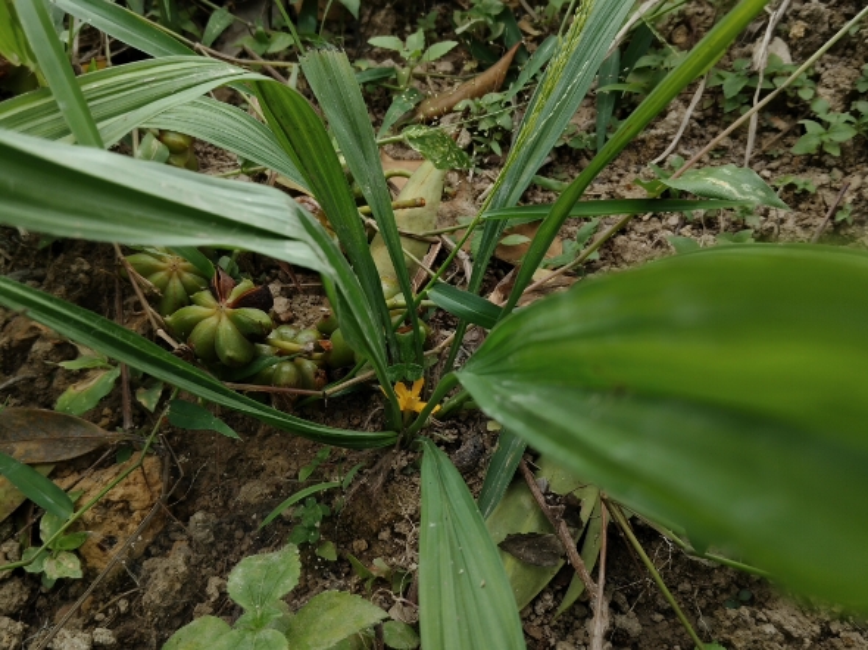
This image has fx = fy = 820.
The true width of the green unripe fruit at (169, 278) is 4 centimetres.
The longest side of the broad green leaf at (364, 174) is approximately 15 centimetres.
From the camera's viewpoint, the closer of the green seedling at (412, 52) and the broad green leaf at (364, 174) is the broad green leaf.
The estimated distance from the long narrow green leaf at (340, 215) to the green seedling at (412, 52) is 19 centimetres.
